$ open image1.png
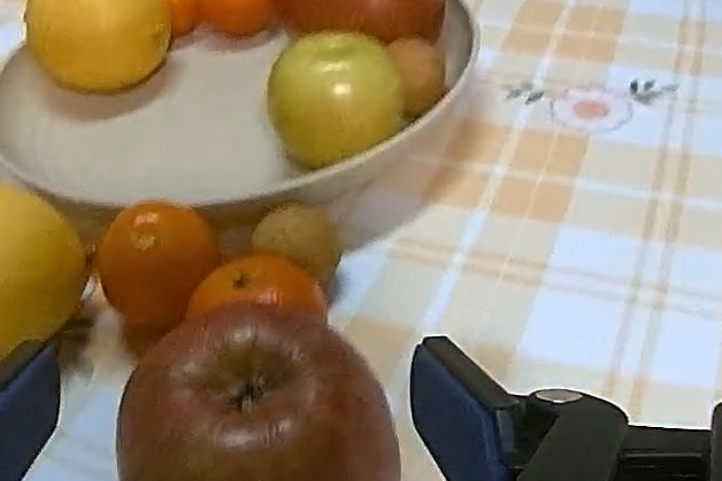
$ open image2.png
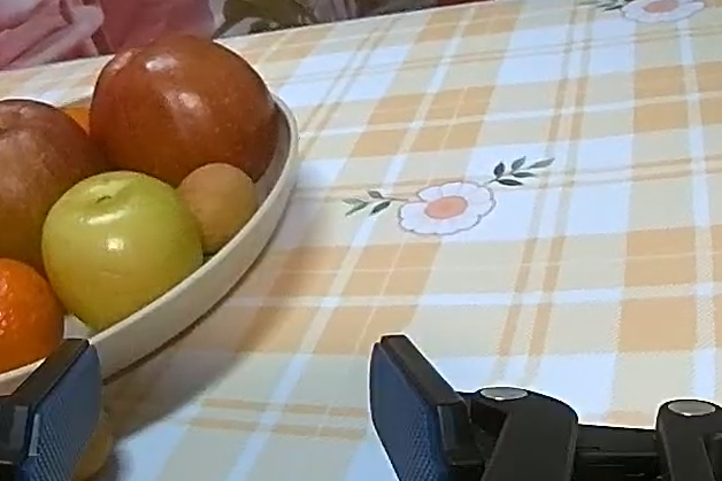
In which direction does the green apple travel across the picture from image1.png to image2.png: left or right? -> left
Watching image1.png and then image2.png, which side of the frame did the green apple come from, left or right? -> right
